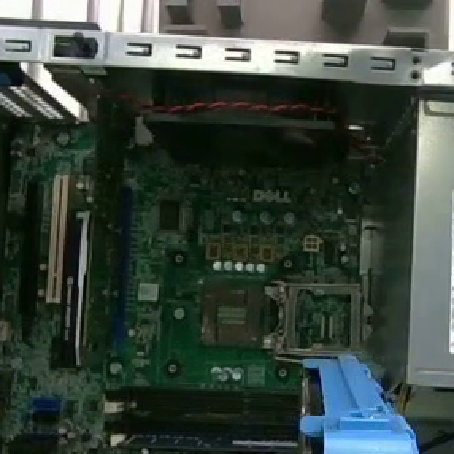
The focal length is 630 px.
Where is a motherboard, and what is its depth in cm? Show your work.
Pixel: (178, 280)
Endpoints: (1, 291), (363, 325)
Span in pixels = sqrt((363 - 1)^2 + (325 - 291)^2) = 364 px
Physical span ≈ 24.5 cm
Depth = focal length * physical span / span in pixels = 630 * 24.5 / 364 = 42.4 cm
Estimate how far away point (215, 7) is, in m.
0.448
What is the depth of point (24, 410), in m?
0.420
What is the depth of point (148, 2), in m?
0.459
